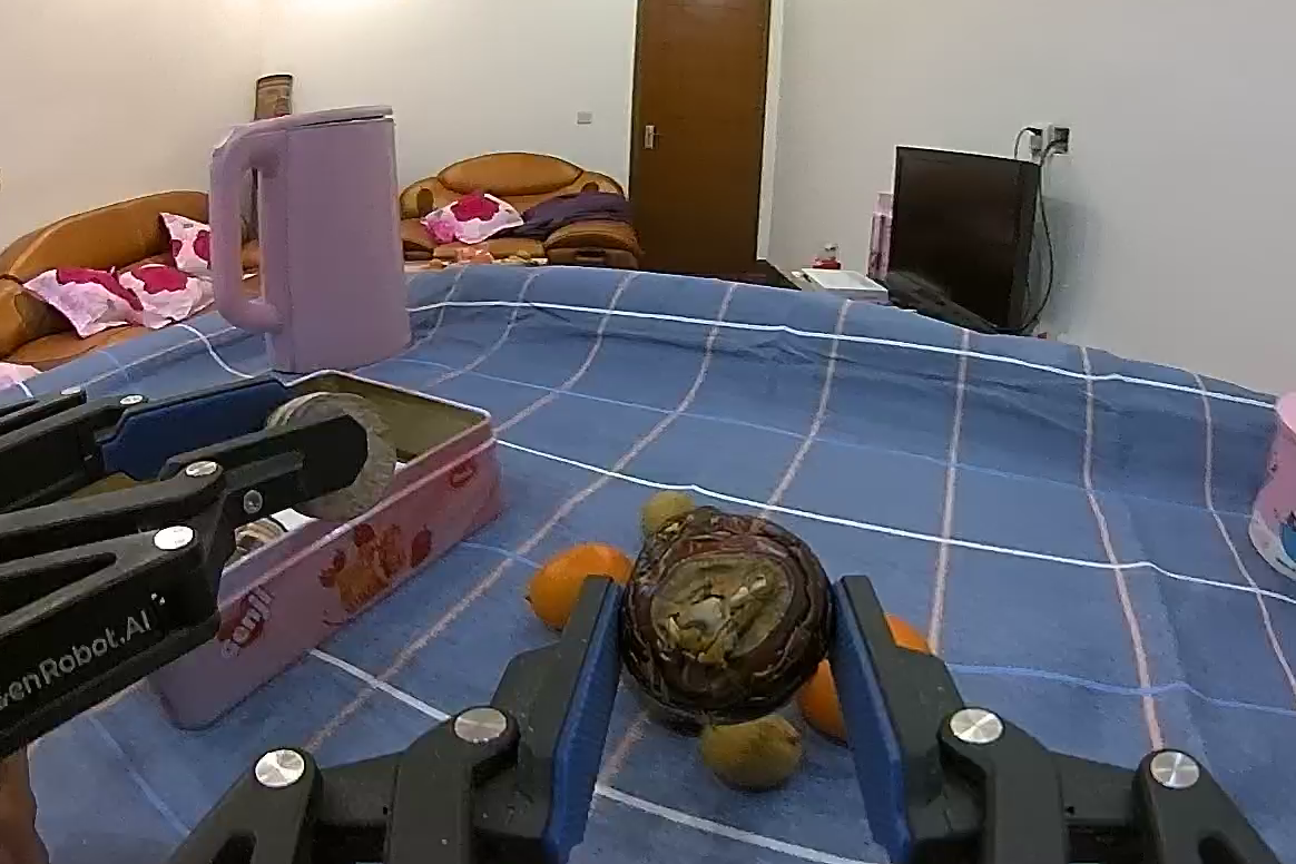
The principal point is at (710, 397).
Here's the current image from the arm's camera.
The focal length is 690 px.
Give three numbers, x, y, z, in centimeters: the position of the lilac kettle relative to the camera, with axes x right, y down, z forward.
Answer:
(-30.8, -13.6, 46.9)
